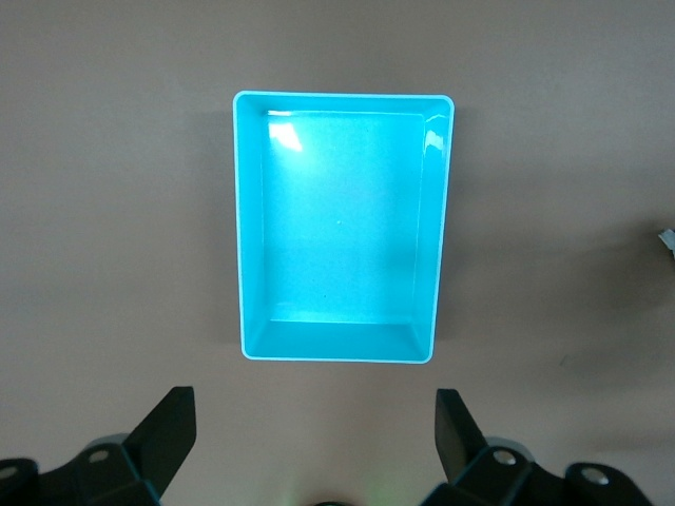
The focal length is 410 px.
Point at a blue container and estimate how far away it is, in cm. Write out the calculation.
Position in the image: (343, 97)
Opposite edges: (236, 225), (444, 229)
Span in pixels = √((444 − 236)² + (229 − 225)²) = 208 px
Physical span ≈ 24.5 cm
Depth = focal length × physical span / span in pixels = 410 × 24.5 / 208 = 48.3 cm
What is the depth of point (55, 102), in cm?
53.5
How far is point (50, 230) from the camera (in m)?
0.576
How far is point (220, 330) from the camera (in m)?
0.615
